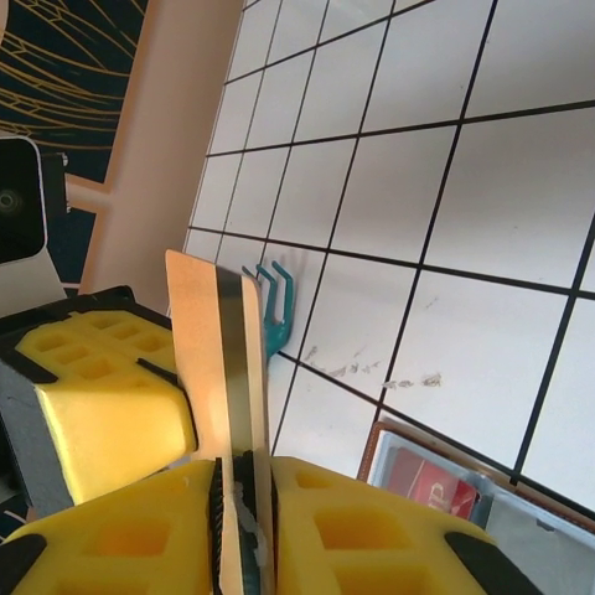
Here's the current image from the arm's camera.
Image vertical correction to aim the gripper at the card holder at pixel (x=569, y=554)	Down.
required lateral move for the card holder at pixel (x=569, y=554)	Right.
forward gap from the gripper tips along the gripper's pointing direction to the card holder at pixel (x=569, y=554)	0.081m.
